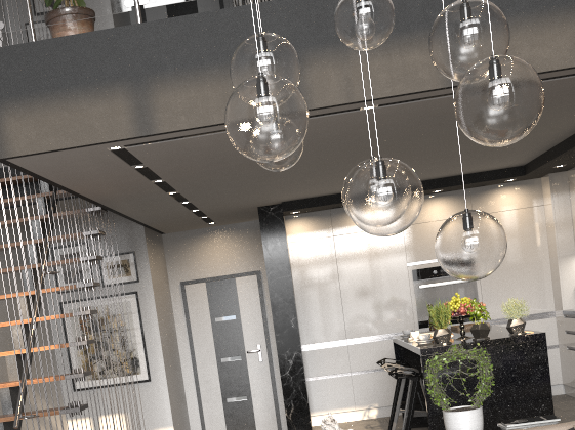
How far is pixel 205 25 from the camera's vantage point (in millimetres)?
5191

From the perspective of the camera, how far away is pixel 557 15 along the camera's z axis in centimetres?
515

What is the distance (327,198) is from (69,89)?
14.9 ft

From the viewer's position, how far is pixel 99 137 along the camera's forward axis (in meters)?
5.15

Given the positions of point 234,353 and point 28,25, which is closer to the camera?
point 28,25

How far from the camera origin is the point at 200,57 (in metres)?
5.18

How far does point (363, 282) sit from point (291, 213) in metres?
1.07

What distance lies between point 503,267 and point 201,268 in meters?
3.52

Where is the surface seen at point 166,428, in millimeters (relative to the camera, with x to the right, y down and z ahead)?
(-1317, 2304, 9536)

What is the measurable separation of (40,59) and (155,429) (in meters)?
5.37

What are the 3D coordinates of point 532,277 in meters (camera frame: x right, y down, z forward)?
(2.59, 0.68, 9.72)

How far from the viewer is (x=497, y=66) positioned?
252 centimetres

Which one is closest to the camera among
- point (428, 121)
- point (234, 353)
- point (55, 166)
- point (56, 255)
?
point (55, 166)

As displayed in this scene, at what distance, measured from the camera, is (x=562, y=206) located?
9483 millimetres

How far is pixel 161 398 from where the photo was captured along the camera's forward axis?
9.57 metres

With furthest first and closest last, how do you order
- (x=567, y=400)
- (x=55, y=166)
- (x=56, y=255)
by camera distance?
(x=56, y=255), (x=567, y=400), (x=55, y=166)

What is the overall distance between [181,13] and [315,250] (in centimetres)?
338

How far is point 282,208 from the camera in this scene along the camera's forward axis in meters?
9.40

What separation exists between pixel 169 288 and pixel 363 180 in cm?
830

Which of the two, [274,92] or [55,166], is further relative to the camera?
[55,166]

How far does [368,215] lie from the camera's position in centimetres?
277

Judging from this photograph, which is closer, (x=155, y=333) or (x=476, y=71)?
(x=476, y=71)

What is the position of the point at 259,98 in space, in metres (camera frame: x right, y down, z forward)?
(-0.08, -0.30, 2.52)
